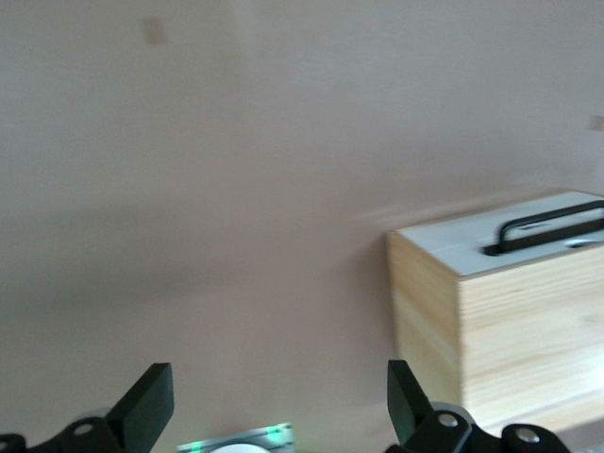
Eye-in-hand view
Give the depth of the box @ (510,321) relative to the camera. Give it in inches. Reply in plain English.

Seen from the camera, the box @ (510,321) lies at a depth of 16.4 in.

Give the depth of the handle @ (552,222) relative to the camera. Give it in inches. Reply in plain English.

Seen from the camera, the handle @ (552,222) lies at a depth of 19.5 in.

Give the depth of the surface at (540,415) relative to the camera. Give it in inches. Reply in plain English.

Seen from the camera, the surface at (540,415) lies at a depth of 18.2 in.

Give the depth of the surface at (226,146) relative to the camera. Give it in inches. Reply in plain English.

Seen from the camera, the surface at (226,146) lies at a depth of 19.8 in.

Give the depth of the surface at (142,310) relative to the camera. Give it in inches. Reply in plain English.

Seen from the camera, the surface at (142,310) lies at a depth of 21.6 in.

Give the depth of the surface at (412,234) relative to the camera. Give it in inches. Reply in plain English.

Seen from the camera, the surface at (412,234) lies at a depth of 21.9 in.

